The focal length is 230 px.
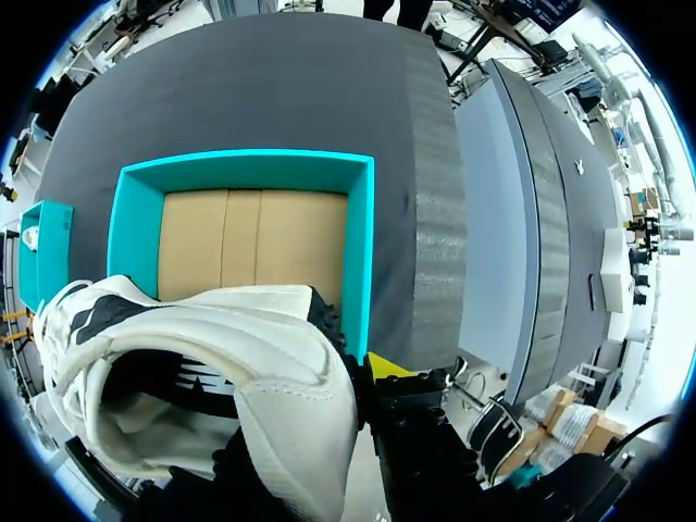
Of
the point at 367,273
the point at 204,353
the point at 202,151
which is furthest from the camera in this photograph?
the point at 202,151

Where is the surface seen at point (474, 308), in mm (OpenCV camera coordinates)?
(484, 157, 757)

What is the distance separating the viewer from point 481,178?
71.8cm

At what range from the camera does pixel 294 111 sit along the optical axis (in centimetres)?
36.7

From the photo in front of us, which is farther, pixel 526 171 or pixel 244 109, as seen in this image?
pixel 526 171

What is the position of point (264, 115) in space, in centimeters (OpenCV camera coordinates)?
(-15.8, -29.4, 35.8)

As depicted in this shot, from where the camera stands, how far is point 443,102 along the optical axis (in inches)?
16.60

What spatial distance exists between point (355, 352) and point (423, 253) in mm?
236

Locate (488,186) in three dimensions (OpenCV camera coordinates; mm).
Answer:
(520, -291, 682)

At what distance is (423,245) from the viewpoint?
411 millimetres

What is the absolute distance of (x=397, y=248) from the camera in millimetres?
401

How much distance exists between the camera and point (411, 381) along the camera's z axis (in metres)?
0.084

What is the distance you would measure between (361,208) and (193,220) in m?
0.295

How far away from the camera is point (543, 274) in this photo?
487 millimetres

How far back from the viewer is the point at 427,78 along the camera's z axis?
416 millimetres

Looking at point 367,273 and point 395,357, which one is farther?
point 395,357

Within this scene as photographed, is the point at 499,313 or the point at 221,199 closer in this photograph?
the point at 221,199

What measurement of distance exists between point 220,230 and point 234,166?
130 mm

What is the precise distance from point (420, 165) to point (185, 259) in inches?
18.71

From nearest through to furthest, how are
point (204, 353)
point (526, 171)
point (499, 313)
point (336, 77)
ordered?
point (204, 353) < point (336, 77) < point (526, 171) < point (499, 313)

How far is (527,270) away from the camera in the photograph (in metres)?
0.524

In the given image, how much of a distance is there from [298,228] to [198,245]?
182mm

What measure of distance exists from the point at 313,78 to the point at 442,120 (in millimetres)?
304
